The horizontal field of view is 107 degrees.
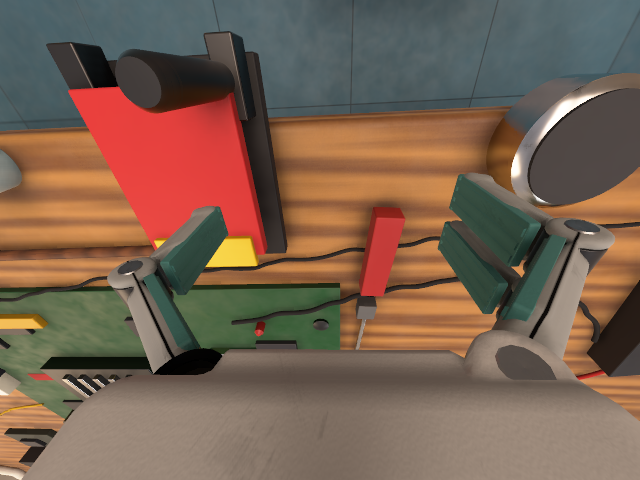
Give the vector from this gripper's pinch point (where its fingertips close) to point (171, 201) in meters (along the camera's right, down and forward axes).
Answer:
(-0.158, -0.027, 0.112)

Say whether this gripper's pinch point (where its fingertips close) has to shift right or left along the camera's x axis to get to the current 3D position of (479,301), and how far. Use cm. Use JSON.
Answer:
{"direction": "right", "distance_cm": 6.0}

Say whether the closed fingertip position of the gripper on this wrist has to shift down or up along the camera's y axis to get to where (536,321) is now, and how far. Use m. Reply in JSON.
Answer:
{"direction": "down", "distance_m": 0.029}

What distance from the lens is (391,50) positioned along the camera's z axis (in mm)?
820

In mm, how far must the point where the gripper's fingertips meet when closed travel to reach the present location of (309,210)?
190

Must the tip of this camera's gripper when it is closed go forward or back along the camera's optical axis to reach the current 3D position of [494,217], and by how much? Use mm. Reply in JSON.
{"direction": "back", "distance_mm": 39}

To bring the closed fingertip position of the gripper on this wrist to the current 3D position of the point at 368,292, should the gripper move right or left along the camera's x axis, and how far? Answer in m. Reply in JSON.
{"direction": "right", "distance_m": 0.066}

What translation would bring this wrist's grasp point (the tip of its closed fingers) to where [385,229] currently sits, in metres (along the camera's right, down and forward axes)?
(0.072, 0.000, 0.158)

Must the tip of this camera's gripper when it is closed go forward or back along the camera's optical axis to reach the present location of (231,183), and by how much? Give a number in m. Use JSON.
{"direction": "forward", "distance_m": 0.099}

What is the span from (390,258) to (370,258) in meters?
0.026

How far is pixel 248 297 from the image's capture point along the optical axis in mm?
397

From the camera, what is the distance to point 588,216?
1.017 ft

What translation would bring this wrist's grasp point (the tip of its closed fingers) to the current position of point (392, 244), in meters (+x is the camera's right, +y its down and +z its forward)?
(0.085, 0.018, 0.171)

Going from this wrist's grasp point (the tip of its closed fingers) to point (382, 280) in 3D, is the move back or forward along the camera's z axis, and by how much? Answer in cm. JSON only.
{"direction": "forward", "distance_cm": 21.1}

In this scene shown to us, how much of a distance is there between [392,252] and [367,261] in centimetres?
3.5

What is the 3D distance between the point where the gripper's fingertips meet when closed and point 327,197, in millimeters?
181

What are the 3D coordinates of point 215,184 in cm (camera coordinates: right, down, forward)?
(-10.1, -5.4, 23.0)

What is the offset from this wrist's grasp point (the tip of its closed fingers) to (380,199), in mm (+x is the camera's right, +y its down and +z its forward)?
(71, -40, 175)

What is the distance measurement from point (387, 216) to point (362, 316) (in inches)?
7.83

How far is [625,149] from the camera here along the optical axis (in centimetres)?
20.7
